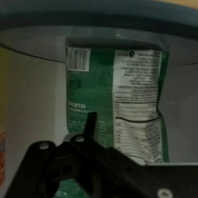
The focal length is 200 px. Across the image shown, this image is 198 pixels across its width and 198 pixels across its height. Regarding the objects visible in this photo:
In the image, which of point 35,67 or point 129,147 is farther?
point 35,67

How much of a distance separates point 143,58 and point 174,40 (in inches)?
1.42

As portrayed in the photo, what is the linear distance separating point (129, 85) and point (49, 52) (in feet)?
0.440

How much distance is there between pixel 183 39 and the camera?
144 millimetres

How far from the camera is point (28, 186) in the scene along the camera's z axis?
0.272 feet

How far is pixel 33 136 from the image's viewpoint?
1.429 feet

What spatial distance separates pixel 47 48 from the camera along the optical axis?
242 mm

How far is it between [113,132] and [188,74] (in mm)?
278

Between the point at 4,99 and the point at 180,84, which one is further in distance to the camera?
the point at 180,84

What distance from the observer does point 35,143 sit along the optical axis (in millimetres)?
110

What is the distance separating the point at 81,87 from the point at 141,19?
0.315 feet

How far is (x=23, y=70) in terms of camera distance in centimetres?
41.4

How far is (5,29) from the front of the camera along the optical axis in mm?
168

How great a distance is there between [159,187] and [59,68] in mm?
377

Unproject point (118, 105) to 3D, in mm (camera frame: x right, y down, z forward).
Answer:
(18, 6, 190)

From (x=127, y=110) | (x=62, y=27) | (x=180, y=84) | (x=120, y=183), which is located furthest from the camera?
(x=180, y=84)

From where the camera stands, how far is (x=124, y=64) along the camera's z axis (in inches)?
7.17

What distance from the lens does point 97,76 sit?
0.623 feet

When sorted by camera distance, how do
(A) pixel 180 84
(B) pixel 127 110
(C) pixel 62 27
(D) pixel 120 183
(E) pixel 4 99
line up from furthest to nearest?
(A) pixel 180 84 > (E) pixel 4 99 > (B) pixel 127 110 > (C) pixel 62 27 > (D) pixel 120 183

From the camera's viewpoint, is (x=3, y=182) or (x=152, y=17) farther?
(x=3, y=182)

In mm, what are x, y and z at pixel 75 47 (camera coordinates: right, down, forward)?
(-23, -50, 198)

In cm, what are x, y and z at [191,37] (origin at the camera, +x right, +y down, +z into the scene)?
(6.5, -4.4, 13.8)

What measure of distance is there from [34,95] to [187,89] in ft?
1.035
